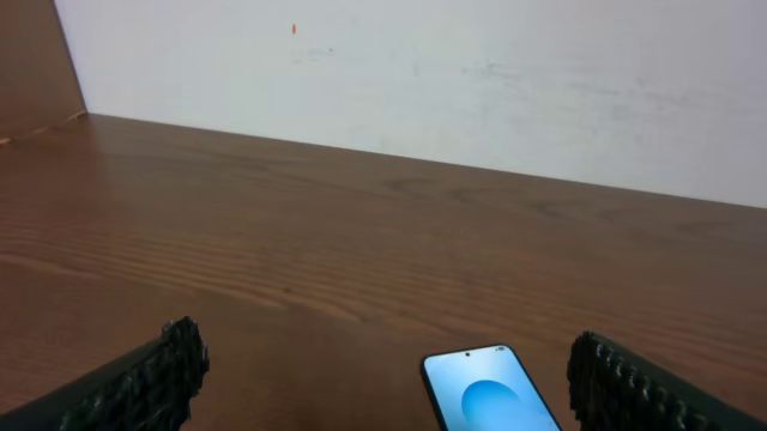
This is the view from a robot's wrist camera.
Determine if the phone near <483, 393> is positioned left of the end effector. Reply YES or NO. NO
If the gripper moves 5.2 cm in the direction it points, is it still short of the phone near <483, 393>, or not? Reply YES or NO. YES
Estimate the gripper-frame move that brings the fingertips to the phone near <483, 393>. right 6.6 cm, down 15.2 cm, forward 11.3 cm
